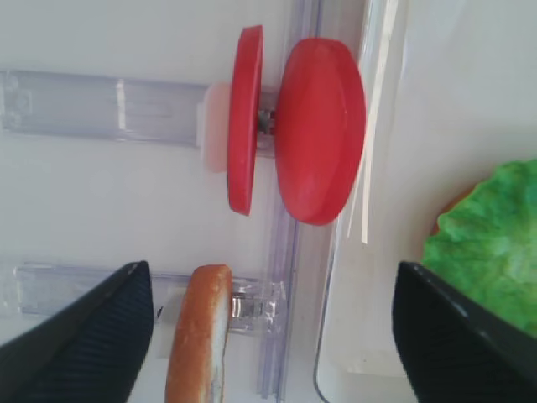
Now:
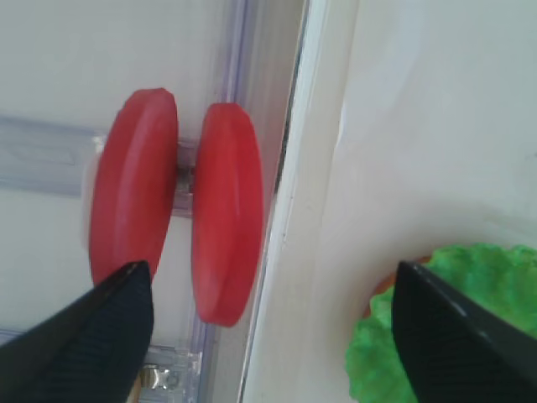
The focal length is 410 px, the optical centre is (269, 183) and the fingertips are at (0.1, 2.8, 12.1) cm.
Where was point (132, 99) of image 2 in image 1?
[245, 34]
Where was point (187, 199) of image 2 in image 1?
[268, 140]
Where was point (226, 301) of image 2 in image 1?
[330, 201]
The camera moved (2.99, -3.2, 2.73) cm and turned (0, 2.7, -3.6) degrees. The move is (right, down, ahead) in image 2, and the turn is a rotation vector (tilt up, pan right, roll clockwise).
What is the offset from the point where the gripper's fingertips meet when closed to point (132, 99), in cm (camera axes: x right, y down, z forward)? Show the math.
Same point in image 1: (245, 34)
Lens distortion: small
Corrected for the turn = (245, 34) rotated by (0, -2.7, 3.6) degrees = (235, 32)
Parallax in x = 235 − 132 = 103 px
Pixels from centre = 235 − 269 = -34 px
Depth = (focal length × move right − pixels from centre × move ahead) / parallax = (410 × 2.99 − (-34) × 2.73) / 103 = (1225.9 − (-92.82)) / 103 = 1318.72 / 103 = 12.8 cm
Right of the camera = (x − centre x) × depth / focal length = (132 − 269) × 12.8 / 410 = -4.3 cm
Down from the camera = (y − centre y) × depth / focal length = (99 − 183) × 12.8 / 410 = -2.6 cm
Offset = (right, down, depth) − fingertips = (-4.3, -2.6, 12.8) − (0.1, 2.8, 12.1) = (-4.4, -5.4, 0.7) cm
If I closed now, would that point be between the fingertips? no
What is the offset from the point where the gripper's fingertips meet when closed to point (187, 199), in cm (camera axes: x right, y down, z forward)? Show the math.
Same point in image 1: (268, 140)
Lens distortion: small
Corrected for the turn = (268, 140) rotated by (0, -2.7, 3.6) degrees = (251, 139)
Parallax in x = 251 − 187 = 64 px
Pixels from centre = 251 − 269 = -18 px
Depth = (focal length × move right − pixels from centre × move ahead) / parallax = (410 × 2.99 − (-18) × 2.73) / 64 = (1225.9 − (-49.14)) / 64 = 1275.04 / 64 = 19.9 cm
Right of the camera = (x − centre x) × depth / focal length = (187 − 269) × 19.9 / 410 = -4.0 cm
Down from the camera = (y − centre y) × depth / focal length = (199 − 183) × 19.9 / 410 = 0.8 cm
Offset = (right, down, depth) − fingertips = (-4.0, 0.8, 19.9) − (0.1, 2.8, 12.1) = (-4.1, -2.0, 7.8) cm
If I closed now, would that point be between the fingertips? no
